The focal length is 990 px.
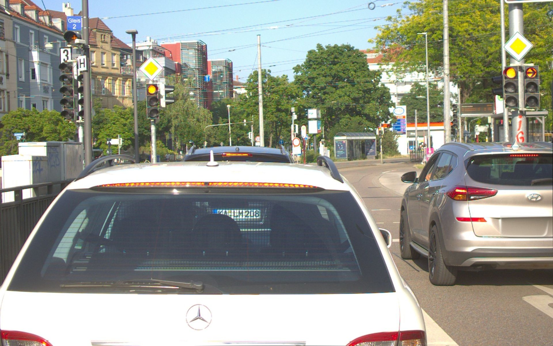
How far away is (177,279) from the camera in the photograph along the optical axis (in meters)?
3.30

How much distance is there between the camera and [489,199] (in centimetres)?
1046

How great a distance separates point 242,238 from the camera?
3662mm

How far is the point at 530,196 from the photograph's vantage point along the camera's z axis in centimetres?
1036

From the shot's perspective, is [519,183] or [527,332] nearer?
[527,332]

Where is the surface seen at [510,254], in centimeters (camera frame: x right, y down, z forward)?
(248, 89, 1038)

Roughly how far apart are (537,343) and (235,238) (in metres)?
5.15

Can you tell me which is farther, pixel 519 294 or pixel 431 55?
pixel 431 55

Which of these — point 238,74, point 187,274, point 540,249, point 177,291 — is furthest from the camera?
point 238,74

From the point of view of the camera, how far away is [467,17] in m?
68.4

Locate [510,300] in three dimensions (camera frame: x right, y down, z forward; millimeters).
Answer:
(2475, 1358, 10345)

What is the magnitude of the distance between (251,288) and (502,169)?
7662 millimetres

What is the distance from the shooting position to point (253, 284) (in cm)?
342

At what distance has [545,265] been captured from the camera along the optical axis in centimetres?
1032

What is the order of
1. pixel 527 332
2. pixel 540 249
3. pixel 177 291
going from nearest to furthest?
pixel 177 291
pixel 527 332
pixel 540 249

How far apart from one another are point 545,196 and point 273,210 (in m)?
7.28

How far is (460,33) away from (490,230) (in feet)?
211

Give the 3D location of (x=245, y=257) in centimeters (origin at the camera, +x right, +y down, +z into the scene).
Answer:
(-10, 31, 350)

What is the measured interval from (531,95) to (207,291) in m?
74.0

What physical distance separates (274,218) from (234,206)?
16 centimetres

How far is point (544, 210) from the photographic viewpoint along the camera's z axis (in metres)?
10.4

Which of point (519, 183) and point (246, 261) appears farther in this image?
point (519, 183)

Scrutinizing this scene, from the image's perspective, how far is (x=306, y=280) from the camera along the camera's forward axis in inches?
145
